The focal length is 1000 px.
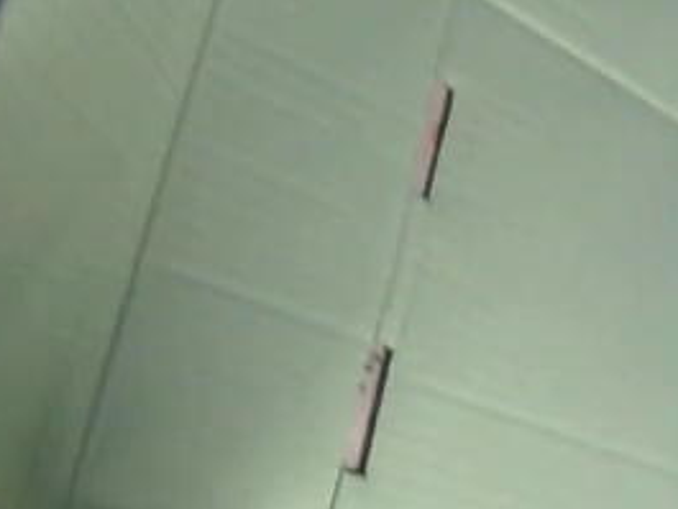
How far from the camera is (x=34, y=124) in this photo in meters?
0.109

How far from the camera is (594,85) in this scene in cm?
18.5

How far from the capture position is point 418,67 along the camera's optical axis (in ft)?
0.534

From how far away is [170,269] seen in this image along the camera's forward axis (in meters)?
0.137

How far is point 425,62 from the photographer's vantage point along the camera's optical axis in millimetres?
164

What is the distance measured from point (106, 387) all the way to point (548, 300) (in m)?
0.081

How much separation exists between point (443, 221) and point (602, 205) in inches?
1.49

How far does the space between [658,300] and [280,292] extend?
0.083 m

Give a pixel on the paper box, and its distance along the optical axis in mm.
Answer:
(582, 369), 177 mm

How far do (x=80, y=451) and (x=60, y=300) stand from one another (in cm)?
1.9

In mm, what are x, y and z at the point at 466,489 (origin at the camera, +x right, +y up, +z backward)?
(21, -38, -161)

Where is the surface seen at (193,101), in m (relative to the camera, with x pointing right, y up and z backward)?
(-0.020, 0.022, -0.141)

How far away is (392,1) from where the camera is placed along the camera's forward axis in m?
0.161

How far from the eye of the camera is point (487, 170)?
0.554 ft

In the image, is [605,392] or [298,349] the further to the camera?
[605,392]

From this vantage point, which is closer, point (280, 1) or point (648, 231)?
point (280, 1)

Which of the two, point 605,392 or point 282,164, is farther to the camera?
point 605,392

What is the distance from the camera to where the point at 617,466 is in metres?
0.179
